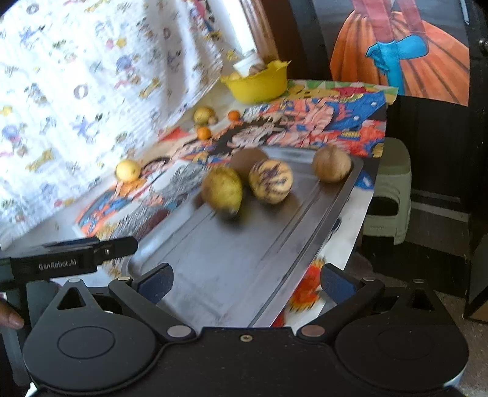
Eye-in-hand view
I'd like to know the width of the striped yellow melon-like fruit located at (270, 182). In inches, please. 2.1 in
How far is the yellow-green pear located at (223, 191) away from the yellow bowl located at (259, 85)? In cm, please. 42.9 cm
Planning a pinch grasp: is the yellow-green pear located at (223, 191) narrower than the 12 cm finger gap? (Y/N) Y
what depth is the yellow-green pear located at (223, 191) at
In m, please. 0.266 m
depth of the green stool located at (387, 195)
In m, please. 0.705 m
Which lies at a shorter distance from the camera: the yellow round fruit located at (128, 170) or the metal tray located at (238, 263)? The metal tray
